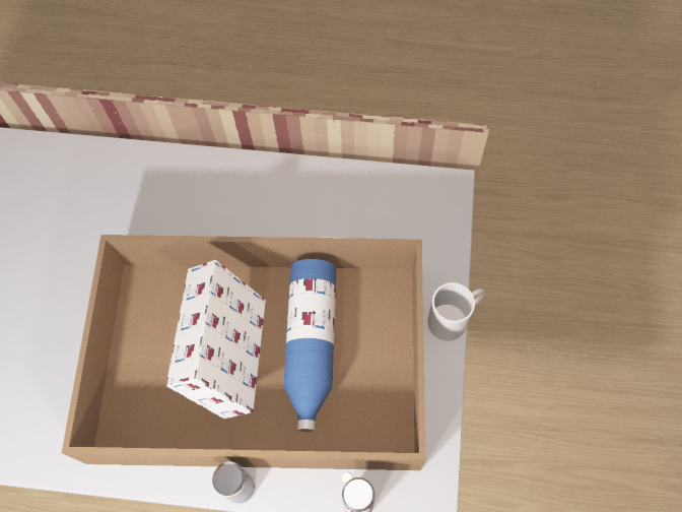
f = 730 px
Q: I'm trying to figure out if the can located at x=358, y=495 or the mug located at x=453, y=309 is closer to the camera. Which?
A: The can.
Q: Please tell me the depth of the bottle located at x=310, y=338 as seen from the camera. In cm, please. Spell it out.
A: One hundred thirty-two centimetres.
Q: Range to the spot at pixel x=217, y=444 in cm? Spell it out.
A: One hundred thirty-three centimetres.
Q: quick q: the spot at pixel x=286, y=364 farther from cam than the spot at pixel x=179, y=66?
A: No.
Q: Between the bottle located at x=310, y=338 and the mug located at x=453, y=309, what's the distance in cm? Spell it out.
A: Thirty centimetres.
Q: Between the spot at pixel x=294, y=441 and the can located at x=358, y=495, what's the distance in cm? Spell it out.
A: Twenty-one centimetres.
Q: If I'm looking through this camera, how far away is the spot at pixel x=294, y=441 in cm? Spell it out.
A: One hundred thirty-three centimetres.
